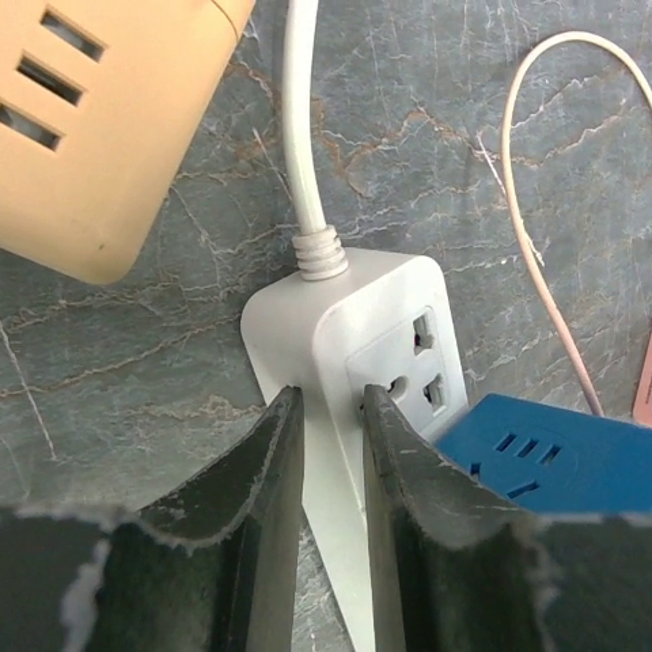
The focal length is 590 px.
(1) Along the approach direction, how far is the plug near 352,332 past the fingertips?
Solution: approx. 0.3 in
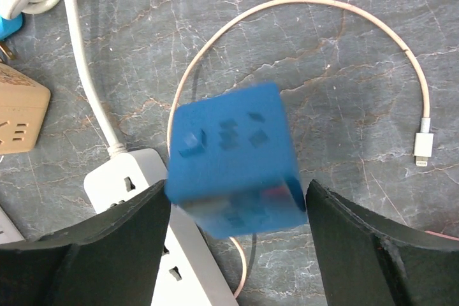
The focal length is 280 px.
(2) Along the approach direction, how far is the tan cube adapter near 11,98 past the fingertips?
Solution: approx. 2.8 in
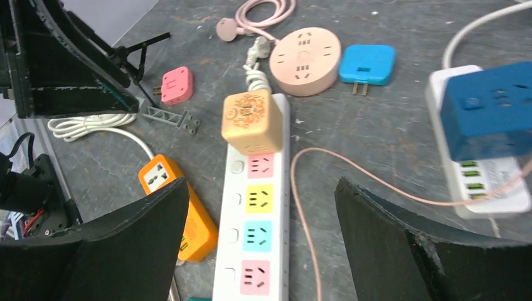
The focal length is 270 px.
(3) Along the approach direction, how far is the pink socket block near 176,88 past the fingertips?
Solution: approx. 11.6 in
